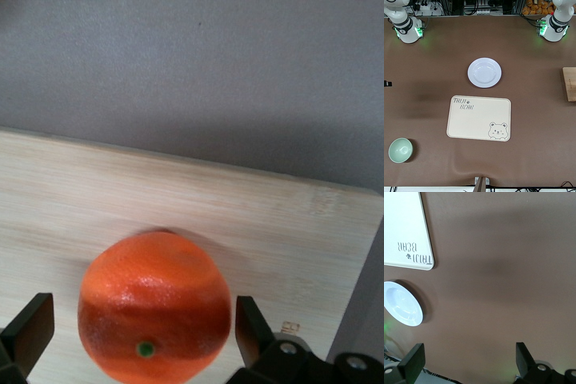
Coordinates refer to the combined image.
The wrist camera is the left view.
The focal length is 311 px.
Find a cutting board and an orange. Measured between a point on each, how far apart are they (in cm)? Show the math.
Cutting board: pixel (146, 201), depth ≈ 17.2 cm
Orange: pixel (155, 306), depth ≈ 12.9 cm
Difference in the image plane ≈ 4.4 cm
Depth difference = 17.2 − 12.9 = 4.3 cm
Distance = √(difference in the image plane² + depth difference²) = √(4.4² + 4.3²) = 6.2 cm
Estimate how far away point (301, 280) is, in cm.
17.6
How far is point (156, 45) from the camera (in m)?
0.16
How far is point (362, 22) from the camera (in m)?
0.15
